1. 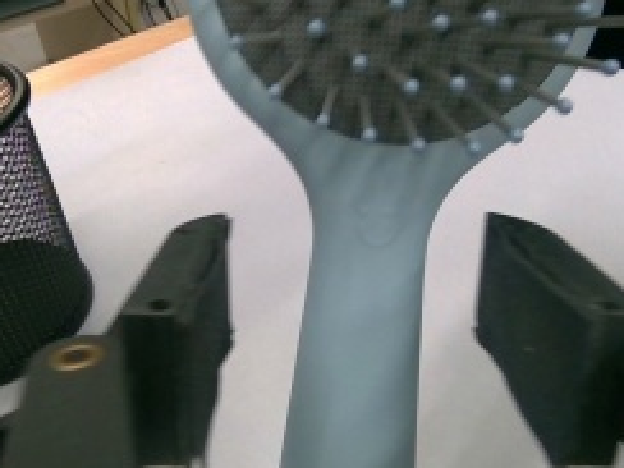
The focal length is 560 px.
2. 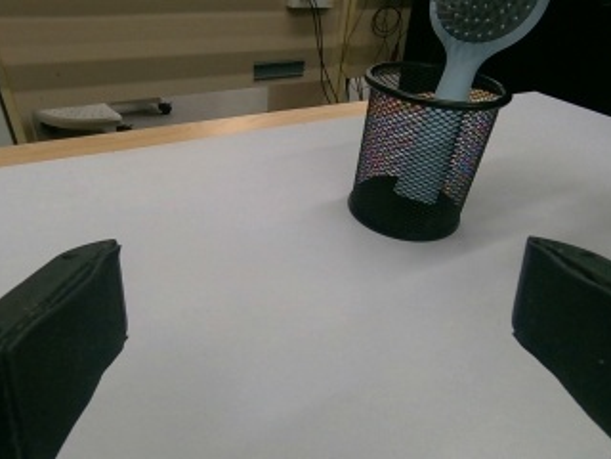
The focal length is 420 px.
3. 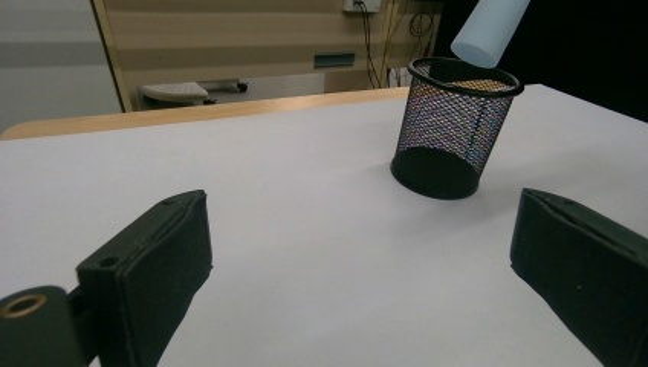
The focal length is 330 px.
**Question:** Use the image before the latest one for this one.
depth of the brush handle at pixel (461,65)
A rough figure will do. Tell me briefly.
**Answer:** Approximately 27 cm.

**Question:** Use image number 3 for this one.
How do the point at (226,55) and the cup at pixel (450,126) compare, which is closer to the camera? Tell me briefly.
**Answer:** The cup at pixel (450,126).

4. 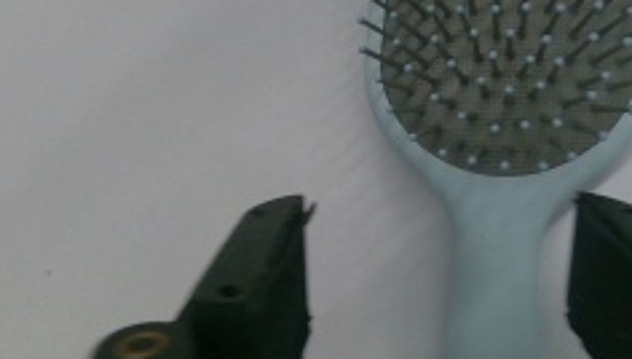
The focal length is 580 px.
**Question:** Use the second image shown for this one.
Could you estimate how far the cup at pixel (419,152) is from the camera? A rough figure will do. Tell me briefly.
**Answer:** It's 26 cm away.

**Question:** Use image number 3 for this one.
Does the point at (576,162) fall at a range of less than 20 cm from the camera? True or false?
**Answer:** False.

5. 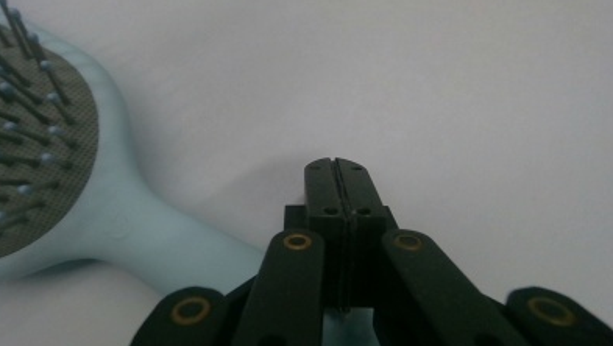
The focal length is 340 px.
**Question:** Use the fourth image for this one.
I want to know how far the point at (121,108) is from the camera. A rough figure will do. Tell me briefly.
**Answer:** The point at (121,108) sits about 19 cm away.

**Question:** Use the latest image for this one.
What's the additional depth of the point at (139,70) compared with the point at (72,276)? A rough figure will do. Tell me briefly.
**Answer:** Around 2 cm deeper.

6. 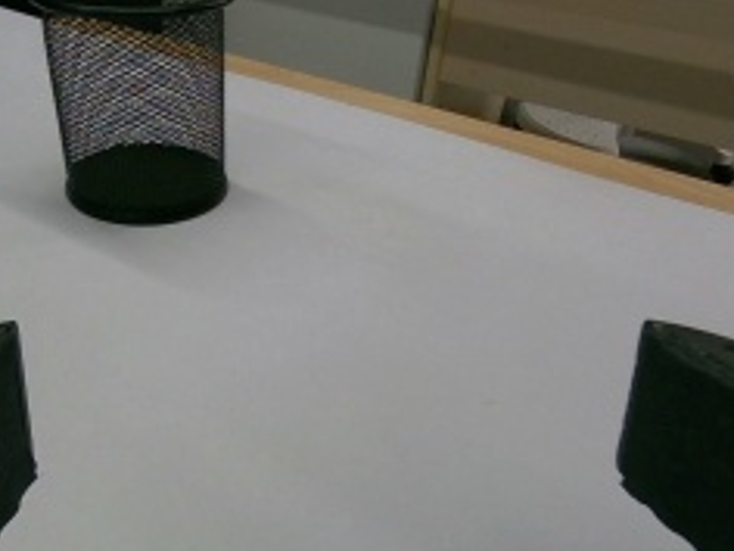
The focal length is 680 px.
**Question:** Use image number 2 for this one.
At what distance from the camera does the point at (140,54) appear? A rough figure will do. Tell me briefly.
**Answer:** Estimated at 127 cm.

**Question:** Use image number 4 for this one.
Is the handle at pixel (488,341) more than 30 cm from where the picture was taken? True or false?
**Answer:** False.

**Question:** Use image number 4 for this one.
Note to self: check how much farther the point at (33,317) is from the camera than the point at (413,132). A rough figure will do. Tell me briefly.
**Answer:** The point at (33,317) is 4 cm farther back.

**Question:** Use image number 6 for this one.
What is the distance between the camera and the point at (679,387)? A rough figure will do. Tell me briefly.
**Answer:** 9 cm, roughly.

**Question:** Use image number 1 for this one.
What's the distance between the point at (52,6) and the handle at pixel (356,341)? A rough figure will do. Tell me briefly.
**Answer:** Estimated: 153 cm.

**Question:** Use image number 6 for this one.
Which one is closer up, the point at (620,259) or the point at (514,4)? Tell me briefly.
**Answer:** The point at (620,259) is nearer the lens.

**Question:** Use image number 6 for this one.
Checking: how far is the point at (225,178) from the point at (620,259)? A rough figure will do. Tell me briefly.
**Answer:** They're about 19 cm apart.

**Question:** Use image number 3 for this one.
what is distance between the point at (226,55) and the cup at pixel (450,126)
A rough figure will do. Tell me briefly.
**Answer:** That's roughly 130 cm.

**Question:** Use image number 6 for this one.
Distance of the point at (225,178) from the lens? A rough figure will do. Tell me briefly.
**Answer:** It's roughly 34 cm from the lens.

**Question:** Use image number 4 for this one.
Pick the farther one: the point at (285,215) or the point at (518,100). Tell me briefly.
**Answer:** The point at (518,100) sits farther back.

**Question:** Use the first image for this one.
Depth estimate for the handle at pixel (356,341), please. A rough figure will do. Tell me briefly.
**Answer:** About 10 cm.

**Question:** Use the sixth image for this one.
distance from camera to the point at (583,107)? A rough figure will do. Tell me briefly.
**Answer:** Depth: 146 cm.

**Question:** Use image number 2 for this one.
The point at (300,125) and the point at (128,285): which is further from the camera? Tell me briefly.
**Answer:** The point at (300,125) is the farther one.

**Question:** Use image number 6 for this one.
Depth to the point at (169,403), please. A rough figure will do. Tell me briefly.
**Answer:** Roughly 22 cm.

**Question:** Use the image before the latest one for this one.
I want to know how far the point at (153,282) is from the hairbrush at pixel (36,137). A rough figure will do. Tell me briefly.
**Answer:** It's about 5 cm.

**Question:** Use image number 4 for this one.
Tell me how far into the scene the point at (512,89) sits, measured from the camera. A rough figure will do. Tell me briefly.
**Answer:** About 14 cm from the camera.

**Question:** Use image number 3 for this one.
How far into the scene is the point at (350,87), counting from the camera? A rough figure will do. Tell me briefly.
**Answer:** Close to 174 cm.

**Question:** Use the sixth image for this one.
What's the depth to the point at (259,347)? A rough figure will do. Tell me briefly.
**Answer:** 25 cm or so.

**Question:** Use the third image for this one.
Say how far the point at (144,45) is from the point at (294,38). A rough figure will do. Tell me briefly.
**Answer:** Straight line: 58 cm.

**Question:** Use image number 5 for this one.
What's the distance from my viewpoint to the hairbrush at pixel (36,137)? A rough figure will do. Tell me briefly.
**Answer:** Approximately 9 cm.

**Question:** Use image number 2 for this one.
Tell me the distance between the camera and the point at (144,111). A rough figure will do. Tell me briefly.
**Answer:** Roughly 204 cm from the viewpoint.

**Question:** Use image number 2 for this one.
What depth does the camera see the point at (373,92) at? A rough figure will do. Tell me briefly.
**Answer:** Its depth is about 26 cm.

